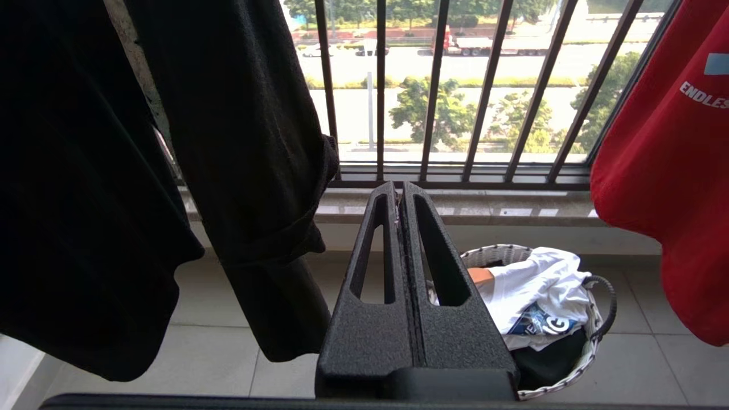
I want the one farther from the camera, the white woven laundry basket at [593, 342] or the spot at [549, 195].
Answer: the spot at [549, 195]
